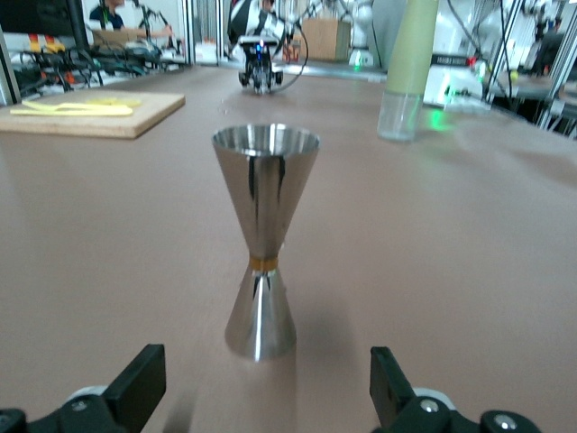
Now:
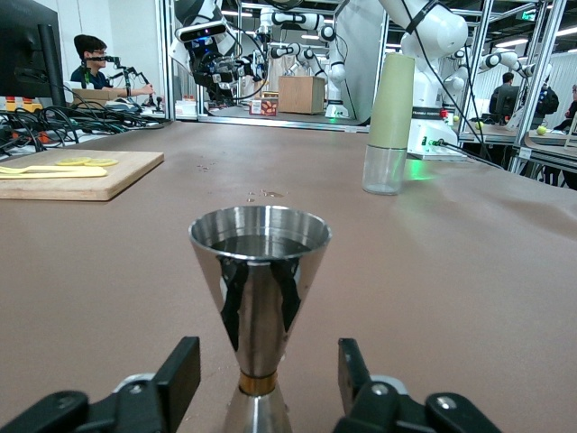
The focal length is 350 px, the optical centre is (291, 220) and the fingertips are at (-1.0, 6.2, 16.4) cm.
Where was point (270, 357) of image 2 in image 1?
[271, 239]
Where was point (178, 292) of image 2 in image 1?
[200, 214]
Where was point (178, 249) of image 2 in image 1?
[199, 180]
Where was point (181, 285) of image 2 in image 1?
[203, 209]
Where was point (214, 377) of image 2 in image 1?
[230, 275]
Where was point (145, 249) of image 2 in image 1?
[171, 179]
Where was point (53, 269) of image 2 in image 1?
[92, 193]
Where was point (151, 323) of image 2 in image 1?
[178, 237]
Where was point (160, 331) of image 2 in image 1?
[184, 243]
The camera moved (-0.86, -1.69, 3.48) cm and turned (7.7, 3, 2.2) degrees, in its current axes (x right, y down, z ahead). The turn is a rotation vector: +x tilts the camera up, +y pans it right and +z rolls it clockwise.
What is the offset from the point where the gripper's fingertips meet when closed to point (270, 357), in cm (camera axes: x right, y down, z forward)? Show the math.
Same point in image 1: (271, 239)
Lens distortion: small
With the camera's turn undone = (271, 239) rotated by (-7.7, -3, -2.2) degrees = (254, 288)
Parallax in y = 288 - 357 = -69 px
Pixels from centre = 288 - 220 = 68 px
Depth = (focal length * move down - pixels from centre * move ahead) / parallax = (350 * (-1.69) - 68 * 3.48) / (-69) = (-591.5 - 236.64) / (-69) = -828.14 / (-69) = 12.0 cm
Right of the camera = (x - centre x) * depth / focal length = (270 - 291) * 12.0 / 350 = -0.7 cm
Down from the camera = (y - centre y) * depth / focal length = (357 - 220) * 12.0 / 350 = 4.7 cm
Offset = (right, down, depth) - fingertips = (-0.7, 4.7, 12.0) - (-1.0, 6.2, 16.4) = (0.3, -1.5, -4.4) cm
Between the fingers? no
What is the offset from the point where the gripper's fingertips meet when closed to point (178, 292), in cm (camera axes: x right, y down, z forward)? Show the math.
Same point in image 1: (200, 214)
Lens distortion: small
With the camera's turn undone = (200, 214) rotated by (-7.7, -3, -2.2) degrees = (180, 265)
Parallax in y = 265 - 292 = -27 px
Pixels from centre = 265 - 220 = 45 px
Depth = (focal length * move down - pixels from centre * move ahead) / parallax = (350 * (-1.69) - 45 * 3.48) / (-27) = (-591.5 - 156.6) / (-27) = -748.1 / (-27) = 27.7 cm
Right of the camera = (x - centre x) * depth / focal length = (178 - 291) * 27.7 / 350 = -8.9 cm
Down from the camera = (y - centre y) * depth / focal length = (292 - 220) * 27.7 / 350 = 5.7 cm
Offset = (right, down, depth) - fingertips = (-8.9, 5.7, 27.7) - (-1.0, 6.2, 16.4) = (-7.9, -0.5, 11.3) cm
Between the fingers? no
